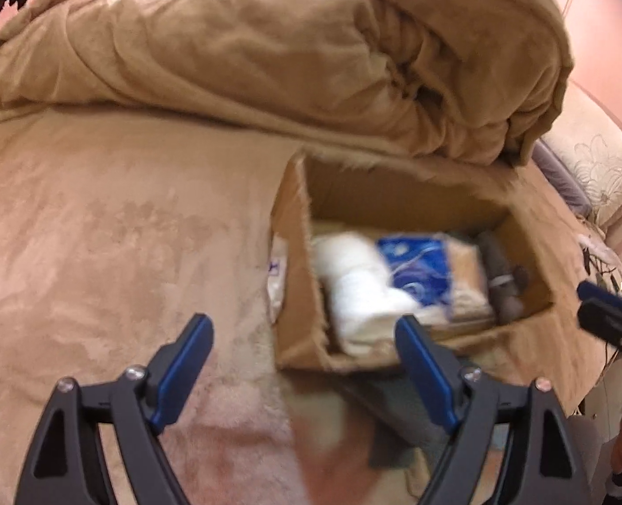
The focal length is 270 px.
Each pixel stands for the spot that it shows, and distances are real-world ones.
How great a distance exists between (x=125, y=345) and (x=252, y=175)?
0.187 meters

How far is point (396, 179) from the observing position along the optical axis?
7.88 inches

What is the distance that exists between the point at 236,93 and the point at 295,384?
30.0 centimetres

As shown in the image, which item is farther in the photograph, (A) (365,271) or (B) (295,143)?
(B) (295,143)

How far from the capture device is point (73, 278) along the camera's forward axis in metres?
0.138

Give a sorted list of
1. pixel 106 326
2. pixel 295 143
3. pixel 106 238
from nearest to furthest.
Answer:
pixel 106 326 < pixel 106 238 < pixel 295 143

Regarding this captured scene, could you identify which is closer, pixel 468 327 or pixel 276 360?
pixel 276 360

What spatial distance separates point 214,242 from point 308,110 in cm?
20.9

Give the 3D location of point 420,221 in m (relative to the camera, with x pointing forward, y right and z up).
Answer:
(0.241, 0.103, 0.029)

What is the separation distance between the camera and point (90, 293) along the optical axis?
13.8 cm

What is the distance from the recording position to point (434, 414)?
70 millimetres

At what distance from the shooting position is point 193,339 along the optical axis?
0.306 feet

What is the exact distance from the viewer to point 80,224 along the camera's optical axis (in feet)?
0.538

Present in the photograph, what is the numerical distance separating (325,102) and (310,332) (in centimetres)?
28.2

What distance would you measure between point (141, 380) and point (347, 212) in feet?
0.617

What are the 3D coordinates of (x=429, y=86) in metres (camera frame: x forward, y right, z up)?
(0.312, 0.174, 0.238)

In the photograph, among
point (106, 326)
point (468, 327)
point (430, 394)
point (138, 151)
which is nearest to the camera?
point (430, 394)

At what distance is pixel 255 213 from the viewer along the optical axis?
0.221m

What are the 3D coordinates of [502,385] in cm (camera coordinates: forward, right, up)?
(6.7, 6.5, -4.5)

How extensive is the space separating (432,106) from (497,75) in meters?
0.136

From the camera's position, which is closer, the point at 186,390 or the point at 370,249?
the point at 186,390

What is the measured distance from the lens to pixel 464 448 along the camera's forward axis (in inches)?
1.78

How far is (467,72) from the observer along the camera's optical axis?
268mm
